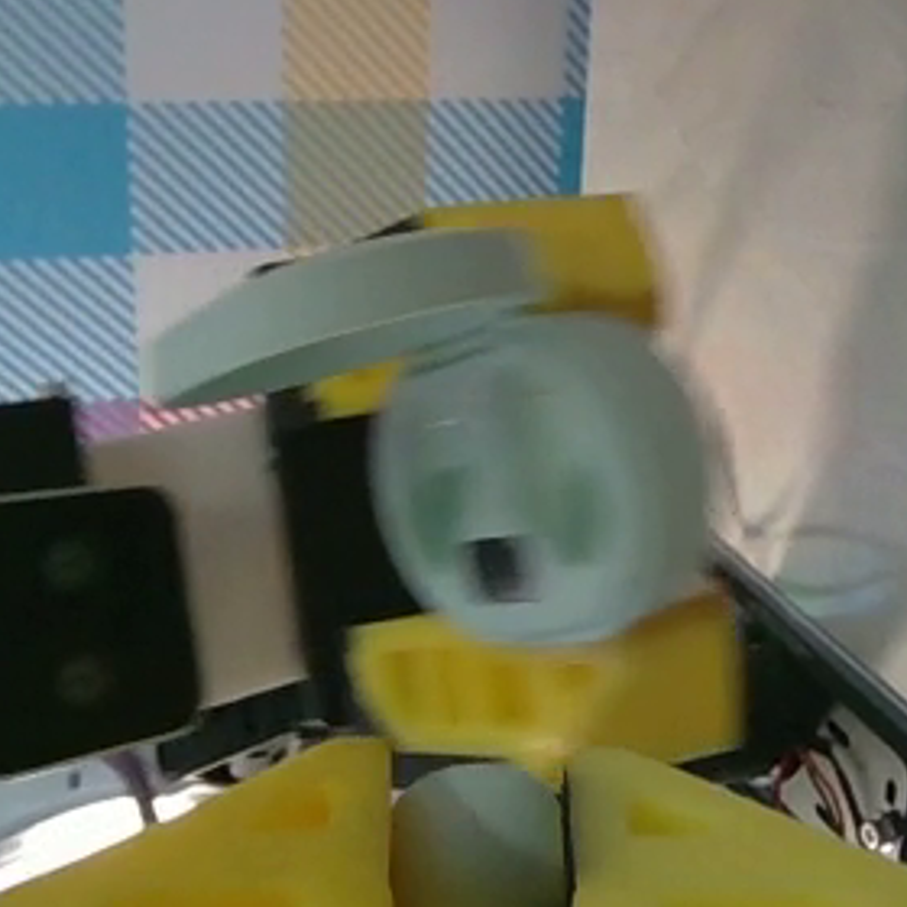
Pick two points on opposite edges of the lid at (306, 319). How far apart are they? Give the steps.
Actual size ≈ 4.8 cm
Edges: (150, 362), (532, 258)
Size in pixels = √((532 − 150)² + (362 − 258)²) = 396 px
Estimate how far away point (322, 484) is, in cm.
22.2
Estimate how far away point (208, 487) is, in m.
0.231
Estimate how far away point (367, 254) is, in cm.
13.5
